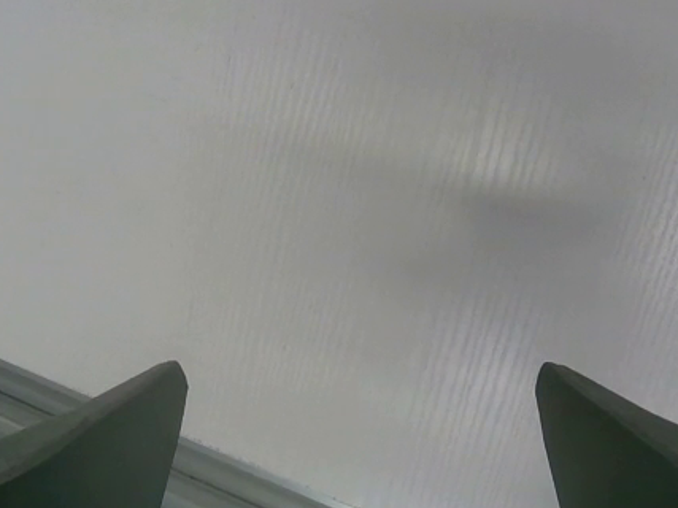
the spot at pixel column 119, row 262 range from camera: 33.2 cm
estimated depth of the spot at pixel column 121, row 405: 11.2 cm
measured depth of the spot at pixel column 153, row 470: 12.7 cm
the spot at pixel column 153, row 470 distance from the spot at pixel column 119, row 262: 22.3 cm
the spot at pixel column 345, row 224 observed depth: 28.6 cm
estimated depth of the spot at pixel column 304, row 138: 28.6 cm
depth at the spot at pixel column 61, row 284: 34.8 cm
